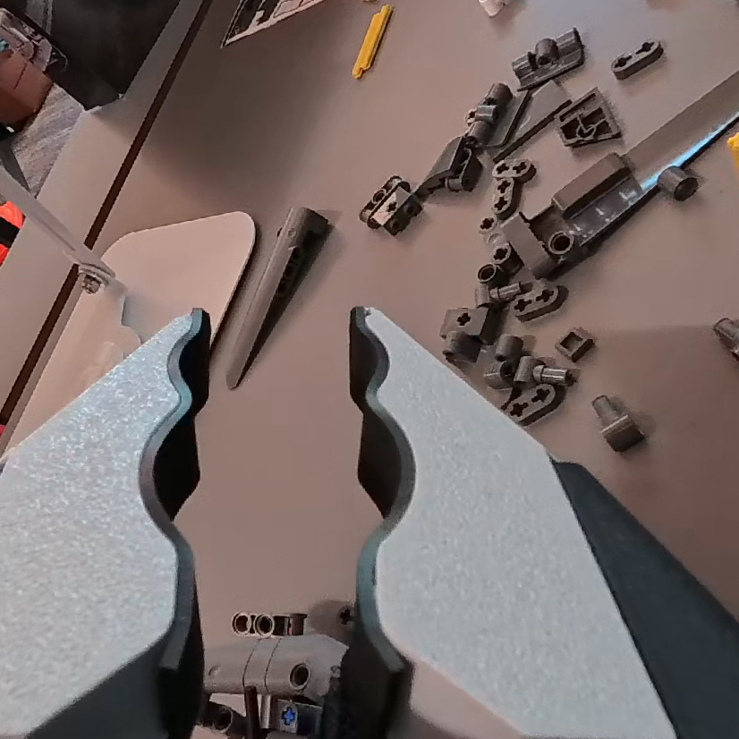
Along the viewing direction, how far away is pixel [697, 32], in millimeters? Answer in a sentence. Judging by eye, pixel [697, 32] is 251mm from the camera.
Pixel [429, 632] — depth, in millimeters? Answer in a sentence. In this image, the depth of pixel [429, 632] is roughly 72mm.
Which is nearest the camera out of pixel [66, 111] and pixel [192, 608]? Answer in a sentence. From the camera's viewpoint, the closer of pixel [66, 111] and pixel [192, 608] is pixel [192, 608].
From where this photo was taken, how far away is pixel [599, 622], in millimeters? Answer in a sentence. Along the camera's viewing axis, pixel [599, 622] is 75mm out.
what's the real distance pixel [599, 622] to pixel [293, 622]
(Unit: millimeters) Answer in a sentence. The distance separating pixel [599, 622] and pixel [293, 622] is roughly 146mm.
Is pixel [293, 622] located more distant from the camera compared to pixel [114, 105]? no
